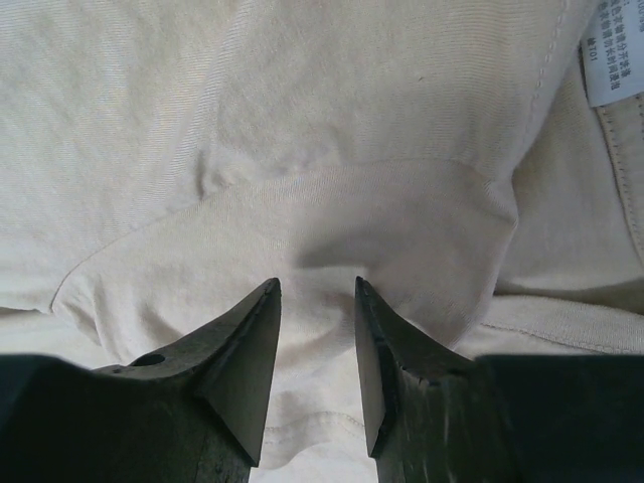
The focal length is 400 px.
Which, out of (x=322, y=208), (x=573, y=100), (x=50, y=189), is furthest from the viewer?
(x=50, y=189)

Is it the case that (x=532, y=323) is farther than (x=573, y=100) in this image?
Yes

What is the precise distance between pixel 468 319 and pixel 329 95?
0.088 meters

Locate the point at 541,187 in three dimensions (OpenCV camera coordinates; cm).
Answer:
(6.9, -1.7, 12.8)

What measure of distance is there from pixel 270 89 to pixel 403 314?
0.089m

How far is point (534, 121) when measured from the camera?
0.387ft

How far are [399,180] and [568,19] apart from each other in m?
0.062

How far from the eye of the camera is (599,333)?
0.151 meters

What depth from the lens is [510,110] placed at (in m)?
0.117

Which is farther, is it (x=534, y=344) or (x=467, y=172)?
(x=534, y=344)

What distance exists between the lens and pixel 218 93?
5.23 inches

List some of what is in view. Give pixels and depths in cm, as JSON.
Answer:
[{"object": "tan cloth", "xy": [302, 121], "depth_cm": 13.2}, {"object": "white neck label", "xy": [614, 50], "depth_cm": 10.5}]

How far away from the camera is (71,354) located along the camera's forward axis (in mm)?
214

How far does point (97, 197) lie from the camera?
168mm

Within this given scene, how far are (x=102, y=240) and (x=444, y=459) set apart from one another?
0.181 m

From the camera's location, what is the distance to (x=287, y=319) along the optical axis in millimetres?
177

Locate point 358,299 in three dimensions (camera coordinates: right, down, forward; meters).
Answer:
(0.010, 0.021, 0.136)

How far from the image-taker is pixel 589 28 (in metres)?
0.103
